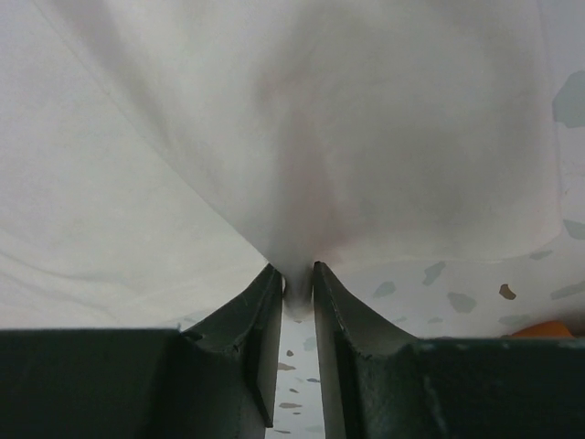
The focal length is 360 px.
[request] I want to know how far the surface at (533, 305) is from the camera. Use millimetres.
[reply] The depth is 182 mm.
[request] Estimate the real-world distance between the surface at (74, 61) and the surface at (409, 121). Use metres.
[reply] Somewhere around 0.115 m.
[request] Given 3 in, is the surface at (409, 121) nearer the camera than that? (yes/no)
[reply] no
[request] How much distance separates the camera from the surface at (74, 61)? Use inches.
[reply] That's 4.8 in.
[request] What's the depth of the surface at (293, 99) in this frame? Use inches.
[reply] I'd say 4.7 in.
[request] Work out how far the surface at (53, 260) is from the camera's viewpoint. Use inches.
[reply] It's 7.9 in away.
